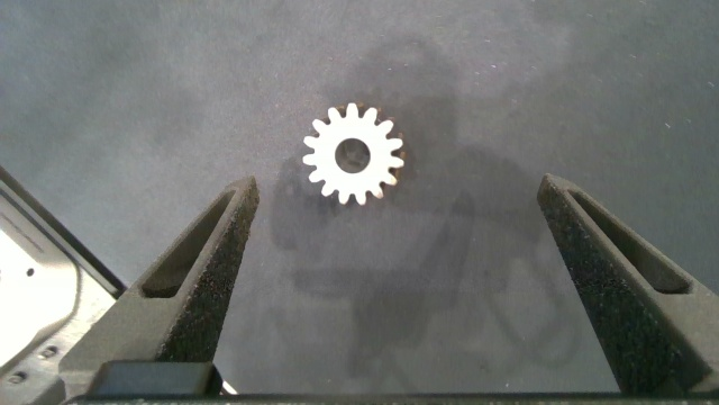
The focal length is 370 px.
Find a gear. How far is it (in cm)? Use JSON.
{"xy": [351, 127], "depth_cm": 14.7}
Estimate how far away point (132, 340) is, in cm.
6.7
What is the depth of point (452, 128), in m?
0.17
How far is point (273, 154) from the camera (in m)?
0.18
